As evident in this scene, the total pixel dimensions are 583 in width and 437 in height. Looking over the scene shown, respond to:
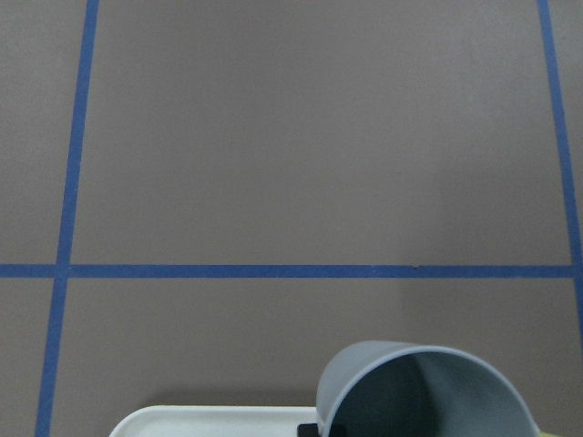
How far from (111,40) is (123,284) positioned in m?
0.205

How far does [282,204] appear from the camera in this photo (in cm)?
33.6

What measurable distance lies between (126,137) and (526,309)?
13.58 inches

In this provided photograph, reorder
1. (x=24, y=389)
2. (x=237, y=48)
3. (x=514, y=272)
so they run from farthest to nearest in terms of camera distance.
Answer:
1. (x=237, y=48)
2. (x=514, y=272)
3. (x=24, y=389)

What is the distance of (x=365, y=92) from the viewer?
0.361 m

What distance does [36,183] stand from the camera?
0.328m

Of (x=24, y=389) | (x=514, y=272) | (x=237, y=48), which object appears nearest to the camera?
(x=24, y=389)

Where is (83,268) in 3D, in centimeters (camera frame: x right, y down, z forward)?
(-15.6, 3.5, 31.7)

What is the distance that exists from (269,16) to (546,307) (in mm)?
332

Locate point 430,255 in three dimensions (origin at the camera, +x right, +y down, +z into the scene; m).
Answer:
(0.110, 0.027, 0.335)

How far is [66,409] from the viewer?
297 mm

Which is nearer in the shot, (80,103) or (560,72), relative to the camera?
(80,103)

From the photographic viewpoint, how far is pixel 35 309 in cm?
30.9

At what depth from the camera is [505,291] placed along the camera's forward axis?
1.092 ft

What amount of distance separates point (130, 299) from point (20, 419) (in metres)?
0.108

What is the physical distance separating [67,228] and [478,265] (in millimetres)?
320

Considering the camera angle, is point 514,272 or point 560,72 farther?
point 560,72

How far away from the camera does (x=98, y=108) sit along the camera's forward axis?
0.343 m

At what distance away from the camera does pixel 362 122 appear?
1.164ft

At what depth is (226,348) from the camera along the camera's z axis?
1.023ft

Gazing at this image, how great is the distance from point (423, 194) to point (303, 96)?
128 millimetres

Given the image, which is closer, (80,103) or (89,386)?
(89,386)

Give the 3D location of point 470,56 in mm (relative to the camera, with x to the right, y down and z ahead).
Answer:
(157, -145, 373)
